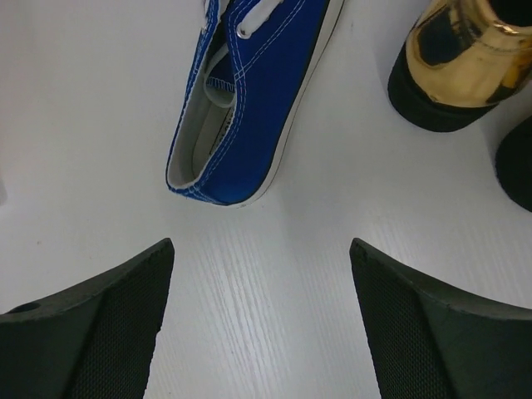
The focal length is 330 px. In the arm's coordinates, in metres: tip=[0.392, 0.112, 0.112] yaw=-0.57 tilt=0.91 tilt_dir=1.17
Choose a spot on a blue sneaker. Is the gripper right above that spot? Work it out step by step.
Blue sneaker: pixel (259, 50)
Where the gripper would land: (289, 230)
Error right in the picture ≈ -0.009 m
Error up in the picture ≈ 0.112 m
Picture right, in the arm's axes = (cos(yaw), sin(yaw)) = (cos(-0.57), sin(-0.57)) = (0.842, -0.540)
Picture up, in the arm's axes = (-sin(yaw), cos(yaw)) = (0.540, 0.842)
Move = error right × picture right + error up × picture up = -0.009 × (0.842, -0.540) + 0.112 × (0.540, 0.842) = (0.053, 0.099) m
New position = tip + move = (0.392, 0.112) + (0.053, 0.099) = (0.445, 0.211) m
Distance to move = √(0.053² + 0.099²) = 0.112 m
Lined up (within 0.02 m)? 0.112 ≥ 0.02, so no
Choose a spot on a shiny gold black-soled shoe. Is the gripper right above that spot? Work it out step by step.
Shiny gold black-soled shoe: pixel (464, 60)
Where the gripper would land: (289, 230)
Error right in the picture ≈ 0.101 m
Error up in the picture ≈ 0.094 m
Picture right, in the arm's axes = (cos(yaw), sin(yaw)) = (cos(-0.57), sin(-0.57)) = (0.842, -0.540)
Picture up, in the arm's axes = (-sin(yaw), cos(yaw)) = (0.540, 0.842)
Move = error right × picture right + error up × picture up = 0.101 × (0.842, -0.540) + 0.094 × (0.540, 0.842) = (0.136, 0.025) m
New position = tip + move = (0.392, 0.112) + (0.136, 0.025) = (0.528, 0.137) m
Distance to move = √(0.136² + 0.025²) = 0.138 m
Lined up (within 0.02 m)? 0.138 ≥ 0.02, so no
